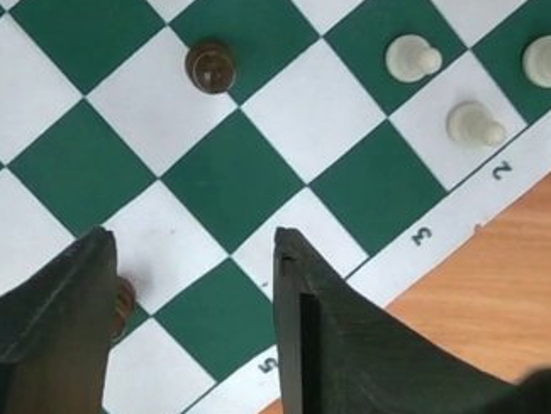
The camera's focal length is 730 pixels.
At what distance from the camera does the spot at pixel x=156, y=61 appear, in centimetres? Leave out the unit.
24.2

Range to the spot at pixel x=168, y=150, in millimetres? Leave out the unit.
251

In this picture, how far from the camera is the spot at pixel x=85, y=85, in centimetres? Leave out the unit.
24.1

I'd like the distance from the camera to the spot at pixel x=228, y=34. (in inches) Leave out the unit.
9.6

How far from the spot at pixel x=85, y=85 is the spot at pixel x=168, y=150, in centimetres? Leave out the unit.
3.6

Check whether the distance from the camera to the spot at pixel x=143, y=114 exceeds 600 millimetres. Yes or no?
no

